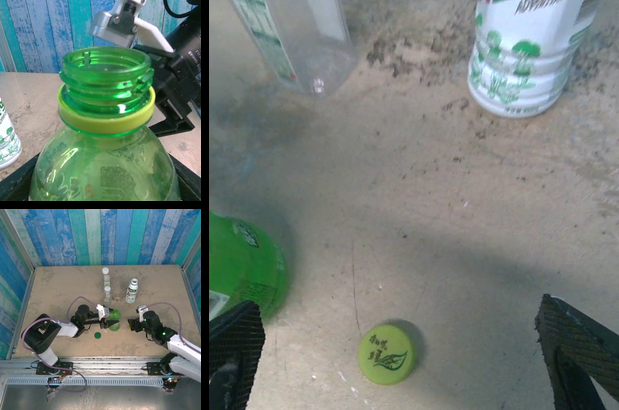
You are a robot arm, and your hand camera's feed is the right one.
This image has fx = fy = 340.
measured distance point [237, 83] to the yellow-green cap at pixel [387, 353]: 25cm.
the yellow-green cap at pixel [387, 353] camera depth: 17cm.
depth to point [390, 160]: 23cm.
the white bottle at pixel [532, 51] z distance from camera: 19cm.
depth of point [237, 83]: 28cm.
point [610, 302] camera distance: 19cm.
